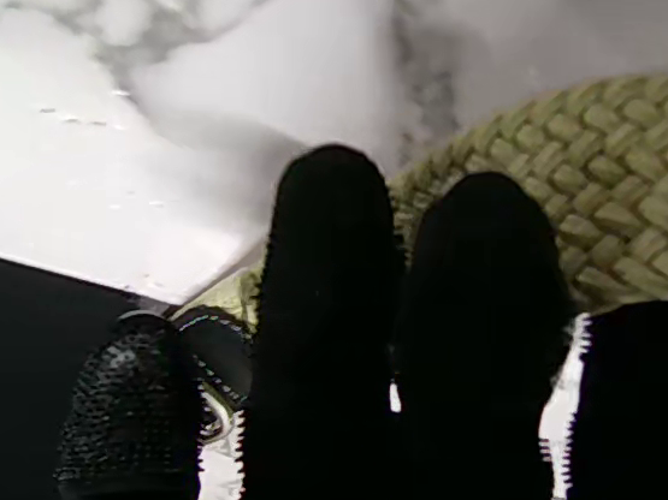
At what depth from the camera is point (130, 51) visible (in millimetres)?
123

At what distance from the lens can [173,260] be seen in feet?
0.58

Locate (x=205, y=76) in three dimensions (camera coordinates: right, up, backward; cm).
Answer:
(-2.2, 3.0, -12.6)

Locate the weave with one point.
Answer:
(645, 184)

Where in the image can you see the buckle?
[219, 346]

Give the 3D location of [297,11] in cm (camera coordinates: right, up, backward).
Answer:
(-0.5, 3.8, -11.3)

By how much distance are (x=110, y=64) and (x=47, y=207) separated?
1.92 inches

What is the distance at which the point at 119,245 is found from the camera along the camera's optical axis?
0.17 metres

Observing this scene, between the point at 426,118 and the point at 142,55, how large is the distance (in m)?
0.05

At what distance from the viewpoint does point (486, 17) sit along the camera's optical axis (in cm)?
11.0

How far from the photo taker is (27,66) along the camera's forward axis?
5.02 inches

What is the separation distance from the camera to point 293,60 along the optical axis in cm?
12.2

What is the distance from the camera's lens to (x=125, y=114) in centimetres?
13.5

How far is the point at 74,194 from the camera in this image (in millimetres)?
156

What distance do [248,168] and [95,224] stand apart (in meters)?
0.04

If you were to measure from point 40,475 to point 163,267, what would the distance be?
57 millimetres

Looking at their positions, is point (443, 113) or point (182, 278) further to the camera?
point (182, 278)

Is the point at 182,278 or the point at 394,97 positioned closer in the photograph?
the point at 394,97

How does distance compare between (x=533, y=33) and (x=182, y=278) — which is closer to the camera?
(x=533, y=33)
